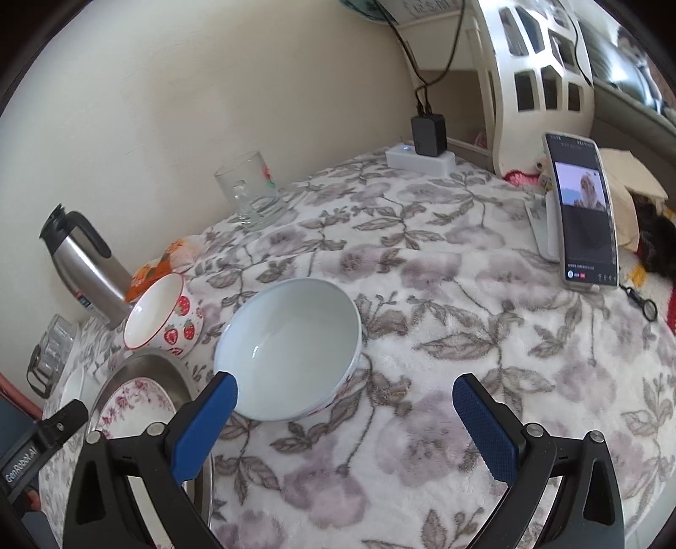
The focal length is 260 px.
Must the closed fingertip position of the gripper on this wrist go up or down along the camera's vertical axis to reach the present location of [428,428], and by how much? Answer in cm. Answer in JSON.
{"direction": "down", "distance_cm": 5.3}

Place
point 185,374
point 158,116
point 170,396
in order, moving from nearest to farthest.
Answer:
1. point 185,374
2. point 170,396
3. point 158,116

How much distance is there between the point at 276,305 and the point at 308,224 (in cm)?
16.9

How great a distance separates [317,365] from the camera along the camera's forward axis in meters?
0.193

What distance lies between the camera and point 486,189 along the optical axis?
0.998ft

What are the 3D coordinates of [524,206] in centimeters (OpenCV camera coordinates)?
(23.7, -11.9, 26.3)

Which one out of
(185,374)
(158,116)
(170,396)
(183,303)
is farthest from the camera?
(158,116)

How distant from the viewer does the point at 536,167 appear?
0.989 feet

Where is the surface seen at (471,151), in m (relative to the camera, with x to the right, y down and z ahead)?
(0.246, -0.279, 0.393)

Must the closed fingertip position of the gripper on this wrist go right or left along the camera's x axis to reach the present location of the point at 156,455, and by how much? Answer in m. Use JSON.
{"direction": "left", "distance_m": 0.055}

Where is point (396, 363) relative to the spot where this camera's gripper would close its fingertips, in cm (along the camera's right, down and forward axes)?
(4.0, 1.5, 6.5)

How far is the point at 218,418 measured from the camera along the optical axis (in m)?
0.084

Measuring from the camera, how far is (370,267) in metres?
0.264

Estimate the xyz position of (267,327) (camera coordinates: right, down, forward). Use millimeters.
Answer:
(-64, 26, 215)

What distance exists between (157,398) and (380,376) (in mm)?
202

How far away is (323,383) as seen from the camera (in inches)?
7.31

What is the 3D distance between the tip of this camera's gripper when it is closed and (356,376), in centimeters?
7.4

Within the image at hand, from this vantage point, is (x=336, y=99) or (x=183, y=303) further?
(x=336, y=99)

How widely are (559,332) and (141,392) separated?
15.14 inches

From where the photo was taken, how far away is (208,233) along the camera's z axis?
0.467m

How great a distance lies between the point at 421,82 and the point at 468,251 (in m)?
0.455

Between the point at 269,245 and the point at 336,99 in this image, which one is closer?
the point at 269,245

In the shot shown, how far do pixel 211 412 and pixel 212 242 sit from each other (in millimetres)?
423

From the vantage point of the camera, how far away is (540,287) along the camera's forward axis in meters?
0.189

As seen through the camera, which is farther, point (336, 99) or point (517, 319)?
point (336, 99)

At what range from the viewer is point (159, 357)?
193mm

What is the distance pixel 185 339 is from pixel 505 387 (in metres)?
0.312
